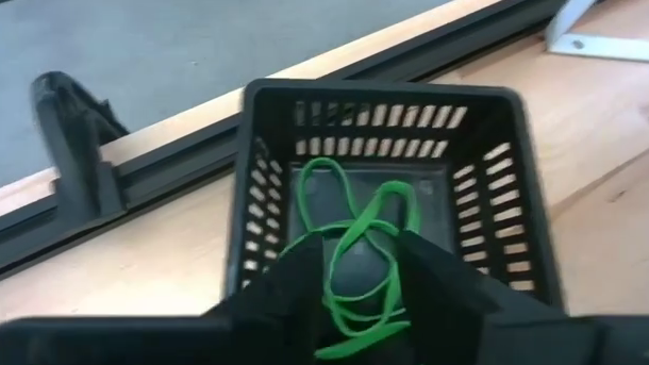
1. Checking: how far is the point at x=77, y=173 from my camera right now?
14.4 cm
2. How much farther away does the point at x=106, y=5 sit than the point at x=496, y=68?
104.2 cm
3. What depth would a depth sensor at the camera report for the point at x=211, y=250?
16.7 cm
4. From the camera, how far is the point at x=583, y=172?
18.6 cm
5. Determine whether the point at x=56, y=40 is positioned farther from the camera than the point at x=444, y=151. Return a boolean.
true
